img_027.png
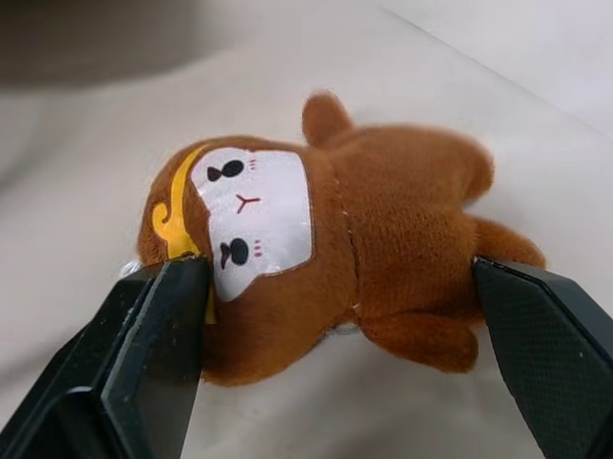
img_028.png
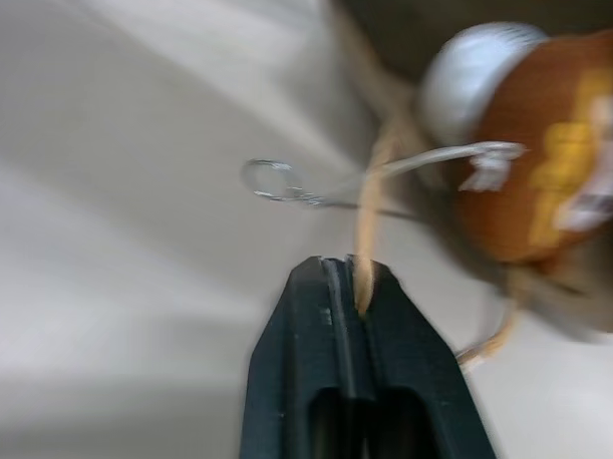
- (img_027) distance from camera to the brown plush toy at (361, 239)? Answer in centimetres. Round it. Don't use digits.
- nine centimetres
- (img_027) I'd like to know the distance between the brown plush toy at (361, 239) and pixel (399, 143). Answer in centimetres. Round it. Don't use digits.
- three centimetres
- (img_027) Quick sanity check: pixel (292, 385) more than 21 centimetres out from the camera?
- no
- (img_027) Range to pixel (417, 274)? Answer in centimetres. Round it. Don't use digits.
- ten centimetres
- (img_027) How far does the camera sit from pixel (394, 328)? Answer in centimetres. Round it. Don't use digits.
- ten centimetres
